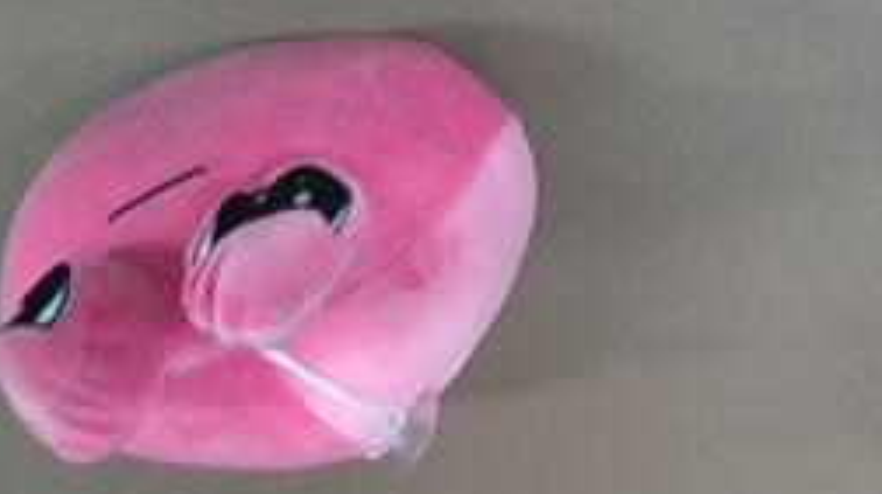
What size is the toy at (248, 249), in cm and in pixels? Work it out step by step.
True size: about 16.3 cm
Edges: (9, 240), (520, 261)
Apparent size = sqrt((520 - 9)^2 + (261 - 240)^2) = 511 px
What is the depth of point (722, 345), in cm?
56.7
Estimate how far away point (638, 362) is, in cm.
56.9
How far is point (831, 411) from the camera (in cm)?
57.6
